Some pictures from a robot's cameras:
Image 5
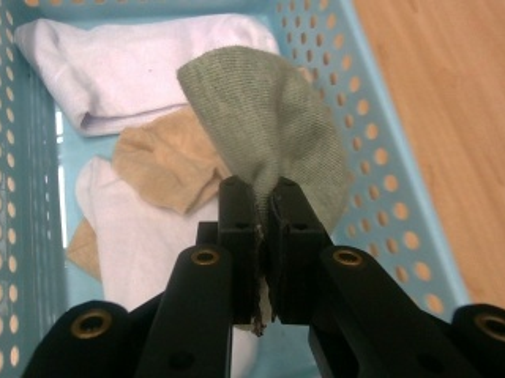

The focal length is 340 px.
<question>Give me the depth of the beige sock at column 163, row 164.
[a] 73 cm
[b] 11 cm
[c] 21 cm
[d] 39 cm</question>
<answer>c</answer>
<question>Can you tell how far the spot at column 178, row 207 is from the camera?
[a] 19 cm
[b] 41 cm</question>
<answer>a</answer>
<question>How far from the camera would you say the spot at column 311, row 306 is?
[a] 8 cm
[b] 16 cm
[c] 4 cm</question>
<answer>a</answer>
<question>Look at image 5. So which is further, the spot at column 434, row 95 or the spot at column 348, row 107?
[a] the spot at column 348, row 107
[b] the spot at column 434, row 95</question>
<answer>b</answer>
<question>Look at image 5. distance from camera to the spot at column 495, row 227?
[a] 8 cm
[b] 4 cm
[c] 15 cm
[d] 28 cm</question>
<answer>d</answer>
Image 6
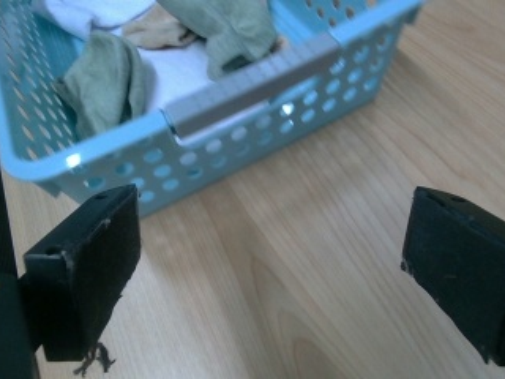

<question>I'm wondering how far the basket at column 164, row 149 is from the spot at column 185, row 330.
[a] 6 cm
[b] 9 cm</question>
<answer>b</answer>
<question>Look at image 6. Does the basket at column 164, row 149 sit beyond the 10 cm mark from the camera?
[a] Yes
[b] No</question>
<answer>a</answer>
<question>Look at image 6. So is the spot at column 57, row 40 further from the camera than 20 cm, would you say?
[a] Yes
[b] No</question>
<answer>a</answer>
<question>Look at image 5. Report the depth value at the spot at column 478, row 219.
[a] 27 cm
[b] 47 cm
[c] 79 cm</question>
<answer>a</answer>
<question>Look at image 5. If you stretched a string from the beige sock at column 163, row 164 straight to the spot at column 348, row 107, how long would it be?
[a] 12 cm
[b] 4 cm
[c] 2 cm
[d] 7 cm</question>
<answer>a</answer>
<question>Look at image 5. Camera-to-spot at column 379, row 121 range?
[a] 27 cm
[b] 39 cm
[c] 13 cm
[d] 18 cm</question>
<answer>d</answer>
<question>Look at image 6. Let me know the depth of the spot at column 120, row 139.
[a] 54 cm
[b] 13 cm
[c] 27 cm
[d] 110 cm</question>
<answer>b</answer>
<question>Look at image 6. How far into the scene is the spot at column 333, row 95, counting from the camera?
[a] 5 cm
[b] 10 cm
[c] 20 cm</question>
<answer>c</answer>
